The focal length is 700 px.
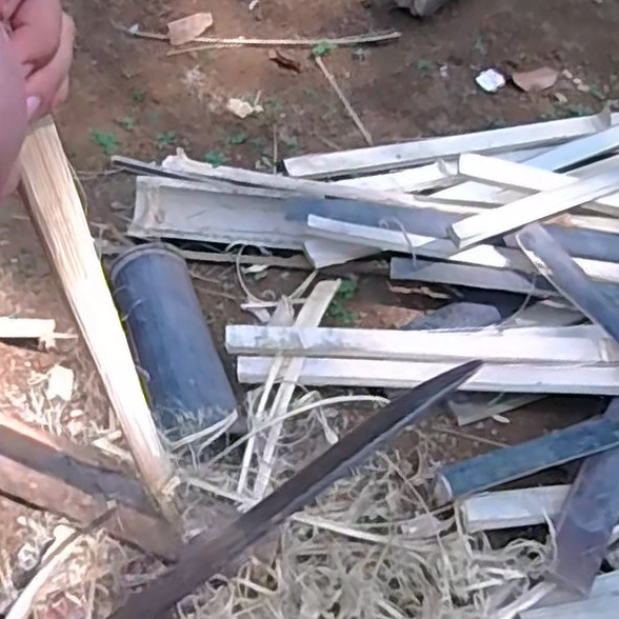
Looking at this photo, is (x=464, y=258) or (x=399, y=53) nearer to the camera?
(x=464, y=258)

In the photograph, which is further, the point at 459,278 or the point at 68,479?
the point at 459,278

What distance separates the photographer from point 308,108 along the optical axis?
105.7cm

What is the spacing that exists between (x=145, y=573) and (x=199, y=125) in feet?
2.04

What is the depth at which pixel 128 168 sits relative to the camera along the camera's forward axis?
0.94 meters

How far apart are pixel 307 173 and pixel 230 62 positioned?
28.6cm

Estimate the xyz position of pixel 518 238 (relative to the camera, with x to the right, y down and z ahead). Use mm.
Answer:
(244, -85, 820)

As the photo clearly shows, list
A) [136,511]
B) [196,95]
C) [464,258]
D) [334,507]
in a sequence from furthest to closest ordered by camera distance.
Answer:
[196,95] > [464,258] > [334,507] > [136,511]

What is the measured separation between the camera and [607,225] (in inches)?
33.67

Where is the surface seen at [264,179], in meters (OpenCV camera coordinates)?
(-0.061, -0.178, 0.935)

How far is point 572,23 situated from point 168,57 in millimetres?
717

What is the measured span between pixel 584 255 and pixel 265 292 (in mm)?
382

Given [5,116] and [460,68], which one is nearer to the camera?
[5,116]

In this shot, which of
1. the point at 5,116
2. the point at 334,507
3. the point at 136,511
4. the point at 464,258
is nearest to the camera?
the point at 5,116

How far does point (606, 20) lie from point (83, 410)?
110.7 centimetres

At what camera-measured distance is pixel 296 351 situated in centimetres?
77.3

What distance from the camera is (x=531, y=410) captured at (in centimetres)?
80.5

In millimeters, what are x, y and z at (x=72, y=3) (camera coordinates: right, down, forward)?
(-414, -532, 1144)

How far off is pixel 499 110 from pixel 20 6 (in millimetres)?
994

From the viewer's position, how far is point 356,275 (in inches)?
34.97

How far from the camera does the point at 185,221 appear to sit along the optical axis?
35.09 inches

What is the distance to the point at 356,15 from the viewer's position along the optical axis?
1199 mm

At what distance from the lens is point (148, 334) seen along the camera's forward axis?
76.4cm
